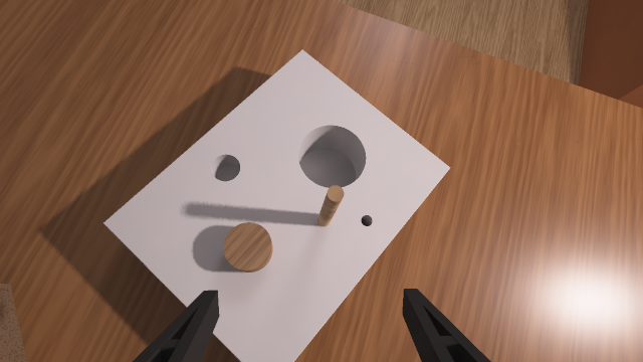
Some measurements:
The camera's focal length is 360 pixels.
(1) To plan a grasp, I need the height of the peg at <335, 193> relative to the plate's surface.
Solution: 6.4 centimetres
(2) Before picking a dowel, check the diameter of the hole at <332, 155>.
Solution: 5.0 centimetres
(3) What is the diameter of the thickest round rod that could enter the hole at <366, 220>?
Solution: 0.8 centimetres
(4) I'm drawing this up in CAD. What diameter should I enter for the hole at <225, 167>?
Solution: 2.0 centimetres
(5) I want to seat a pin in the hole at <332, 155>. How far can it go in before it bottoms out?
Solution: 4.2 centimetres
